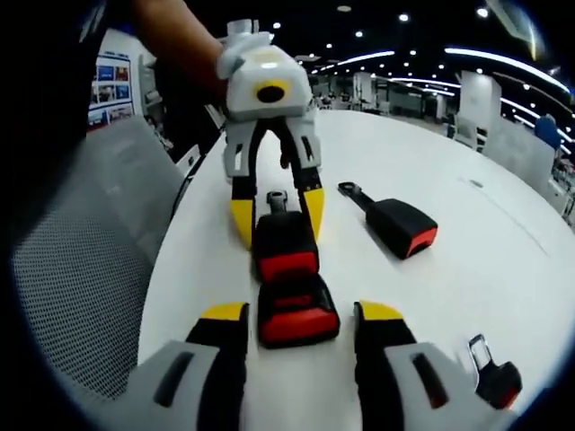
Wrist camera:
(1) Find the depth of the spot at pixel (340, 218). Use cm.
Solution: That's 21.4 cm.
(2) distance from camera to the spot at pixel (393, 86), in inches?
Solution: Maybe 169.5 in.
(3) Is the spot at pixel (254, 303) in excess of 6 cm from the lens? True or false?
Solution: true
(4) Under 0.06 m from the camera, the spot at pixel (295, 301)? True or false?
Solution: false
